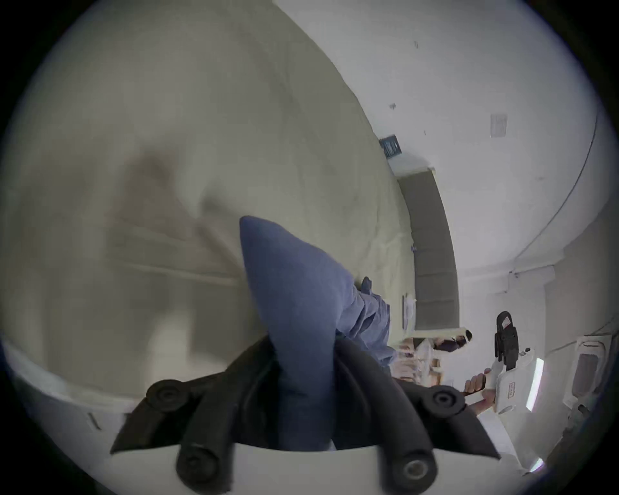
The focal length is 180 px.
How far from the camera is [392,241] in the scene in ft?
2.193

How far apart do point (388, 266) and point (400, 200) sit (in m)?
0.701

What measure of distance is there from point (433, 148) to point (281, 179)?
4.525ft

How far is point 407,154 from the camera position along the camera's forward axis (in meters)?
1.119

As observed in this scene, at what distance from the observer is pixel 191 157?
132 mm

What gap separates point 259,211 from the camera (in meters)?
0.192

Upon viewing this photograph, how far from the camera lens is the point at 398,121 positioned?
2.937 feet

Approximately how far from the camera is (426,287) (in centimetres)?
94.1

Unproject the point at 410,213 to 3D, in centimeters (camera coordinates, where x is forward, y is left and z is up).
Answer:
(118.7, -72.9, 25.3)

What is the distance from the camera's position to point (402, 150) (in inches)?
43.07

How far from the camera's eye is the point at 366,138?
0.728m

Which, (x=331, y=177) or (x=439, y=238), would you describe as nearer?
(x=331, y=177)

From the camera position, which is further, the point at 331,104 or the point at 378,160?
the point at 378,160

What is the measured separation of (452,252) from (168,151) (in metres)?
1.290

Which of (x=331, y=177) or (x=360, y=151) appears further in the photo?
(x=360, y=151)

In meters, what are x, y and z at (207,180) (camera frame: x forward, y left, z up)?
(0.145, 0.094, 0.063)

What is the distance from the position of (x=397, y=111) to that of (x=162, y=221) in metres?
1.276

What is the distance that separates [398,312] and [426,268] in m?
0.514

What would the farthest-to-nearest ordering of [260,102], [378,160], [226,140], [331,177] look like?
1. [378,160]
2. [331,177]
3. [260,102]
4. [226,140]

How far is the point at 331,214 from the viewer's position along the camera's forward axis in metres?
0.317

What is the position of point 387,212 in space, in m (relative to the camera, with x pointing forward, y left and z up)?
(0.690, -0.316, 0.146)

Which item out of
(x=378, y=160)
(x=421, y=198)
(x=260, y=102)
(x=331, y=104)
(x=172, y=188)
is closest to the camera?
(x=172, y=188)

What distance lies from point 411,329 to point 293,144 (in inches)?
40.45
